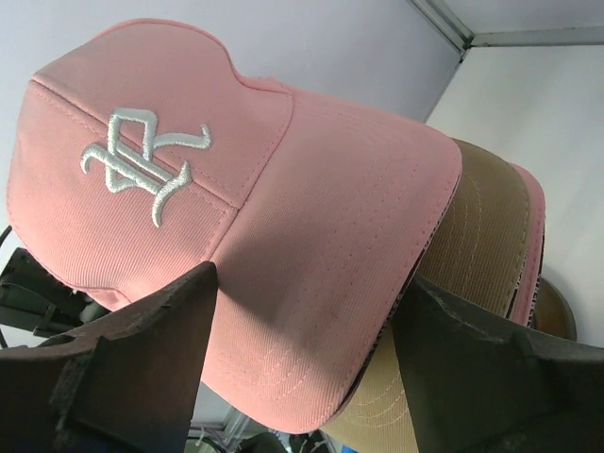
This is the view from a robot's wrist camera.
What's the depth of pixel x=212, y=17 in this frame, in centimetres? 55.1 centimetres.
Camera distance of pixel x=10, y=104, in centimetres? 49.9 centimetres.
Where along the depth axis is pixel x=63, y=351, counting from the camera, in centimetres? 6.2 centimetres.
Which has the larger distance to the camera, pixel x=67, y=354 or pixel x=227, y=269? Pixel x=227, y=269.
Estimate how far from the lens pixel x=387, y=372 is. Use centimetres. 15.2 centimetres.
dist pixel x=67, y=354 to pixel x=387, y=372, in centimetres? 12.4 centimetres.
